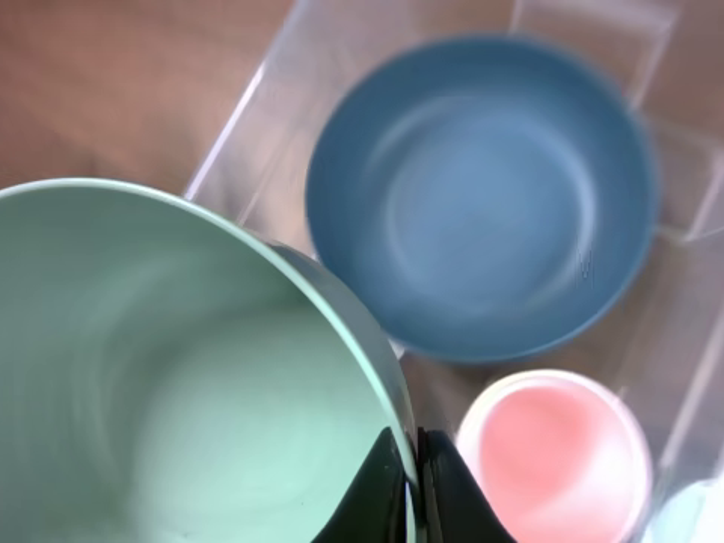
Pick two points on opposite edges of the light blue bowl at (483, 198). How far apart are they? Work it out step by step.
Real size ≈ 19.7 cm
Edge pixels: (375, 74), (598, 315)
Size in the image = √((598 - 375)² + (315 - 74)²) = 328 px
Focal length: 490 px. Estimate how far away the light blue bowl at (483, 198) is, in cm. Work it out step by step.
Depth = focal length · real size / size in the image = 490 · 19.7 / 328 = 29.4 cm
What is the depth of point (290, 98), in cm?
39.6
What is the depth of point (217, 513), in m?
0.13
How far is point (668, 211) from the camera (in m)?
0.34
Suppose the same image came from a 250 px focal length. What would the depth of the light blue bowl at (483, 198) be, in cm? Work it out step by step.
Depth = focal length · real size / size in the image = 250 · 19.7 / 328 = 15.0 cm
